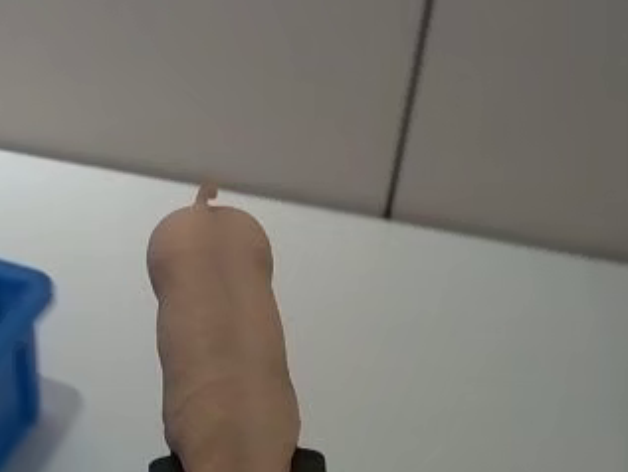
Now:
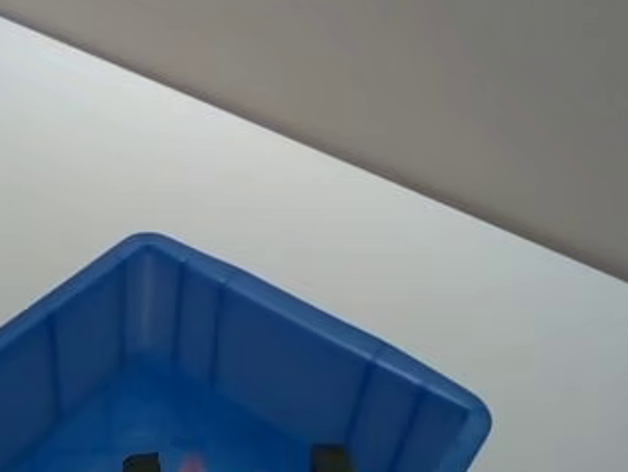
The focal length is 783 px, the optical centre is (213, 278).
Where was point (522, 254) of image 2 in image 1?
[148, 187]
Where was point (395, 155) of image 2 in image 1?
[27, 129]
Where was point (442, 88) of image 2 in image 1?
[44, 56]
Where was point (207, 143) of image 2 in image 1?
out of view
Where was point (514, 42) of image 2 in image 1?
[85, 1]
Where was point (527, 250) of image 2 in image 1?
[153, 183]
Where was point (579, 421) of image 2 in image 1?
hidden
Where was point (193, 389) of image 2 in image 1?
out of view
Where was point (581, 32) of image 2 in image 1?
out of view
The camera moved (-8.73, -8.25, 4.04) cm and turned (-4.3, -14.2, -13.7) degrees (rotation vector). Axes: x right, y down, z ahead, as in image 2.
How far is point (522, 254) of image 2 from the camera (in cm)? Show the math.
Match in image 1: (148, 187)
Lens distortion: small
Corrected for the turn = (148, 187) rotated by (4.3, 14.2, 13.7) degrees = (373, 136)
Parallax in x = 373 - 522 = -149 px
Pixels from centre = 373 - 213 = 160 px
Depth = (focal length × move right - pixels from centre × move ahead) / parallax = (783 × (-8.73) - 160 × 4.04) / (-149) = (-6835.59 - 646.4) / (-149) = -7481.99 / (-149) = 50.2 cm
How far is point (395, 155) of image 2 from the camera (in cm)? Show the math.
Match in image 1: (27, 129)
Lens distortion: small
Corrected for the turn = (27, 129) rotated by (4.3, 14.2, 13.7) degrees = (268, 54)
Parallax in x = 268 - 395 = -127 px
Pixels from centre = 268 - 213 = 55 px
Depth = (focal length × move right - pixels from centre × move ahead) / parallax = (783 × (-8.73) - 55 × 4.04) / (-127) = (-6835.59 - 222.2) / (-127) = -7057.79 / (-127) = 55.6 cm
